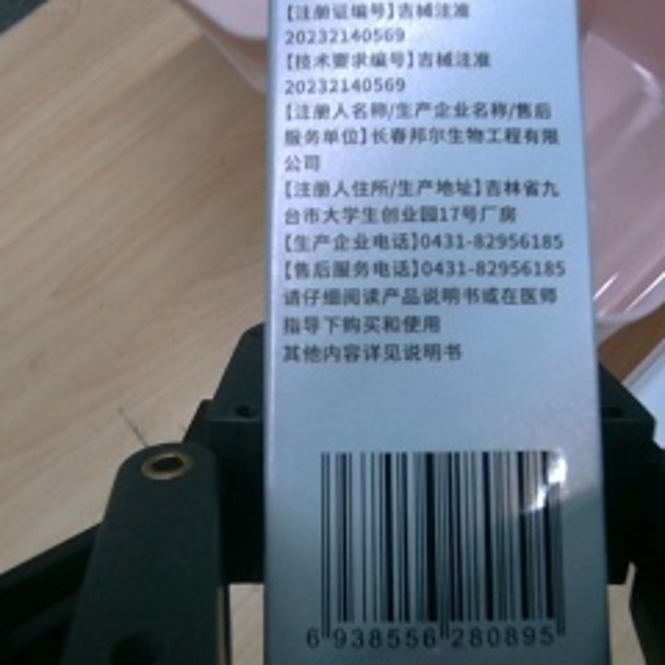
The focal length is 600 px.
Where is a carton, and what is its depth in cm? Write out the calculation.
Pixel: (430, 250)
Edges: (264, 332), (591, 332)
Size in the image = 591 - 264 = 327 px
Real size ≈ 3.9 cm
Depth = focal length * real size / size in the image = 600 * 3.9 / 327 = 7.2 cm
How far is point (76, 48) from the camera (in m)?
0.40
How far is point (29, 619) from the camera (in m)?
0.07
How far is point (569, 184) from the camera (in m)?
0.07
